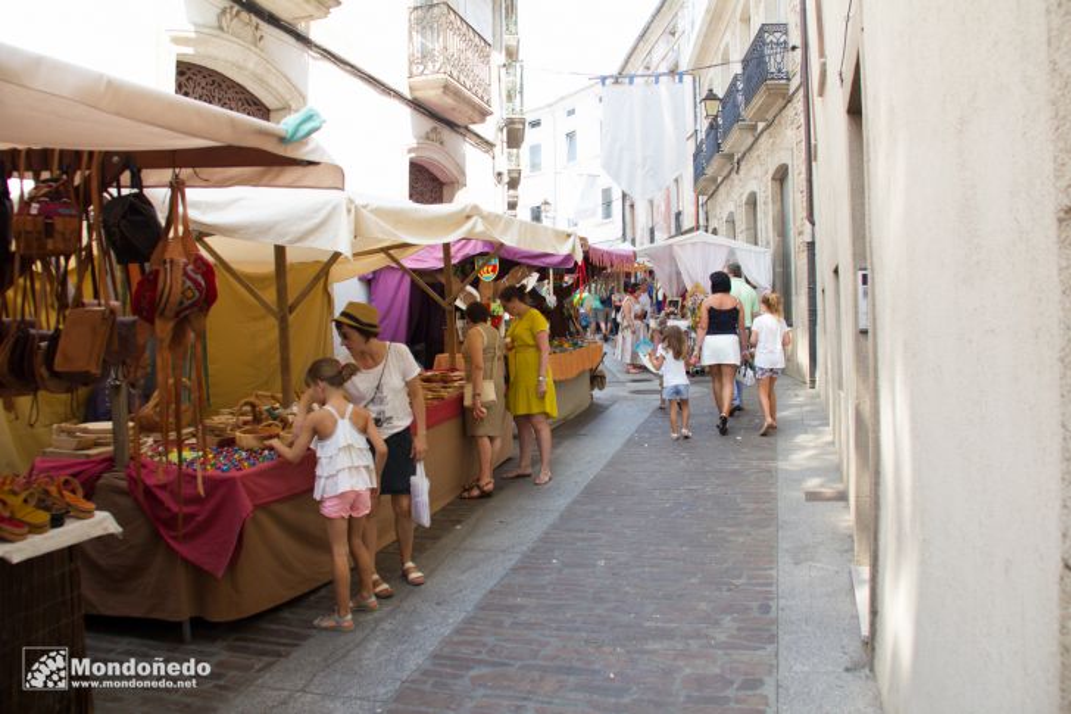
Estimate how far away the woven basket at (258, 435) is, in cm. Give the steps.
Endpoints: (233, 437), (282, 435)
True size ~ 29.5 cm
Size in pixels = sqrt((282 - 233)**2 + (437 - 435)**2) = 49 px
Focal length ~ 890 px
Depth = focal length * true size / size in pixels = 890 * 29.5 / 49 = 535.8 cm
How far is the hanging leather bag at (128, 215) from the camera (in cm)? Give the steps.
Endpoints: (131, 163), (123, 266)
True size ~ 39.7 cm
Size in pixels = sqrt((131 - 123)**2 + (266 - 163)**2) = 103 px
Depth = focal length * true size / size in pixels = 890 * 39.7 / 103 = 343.0 cm
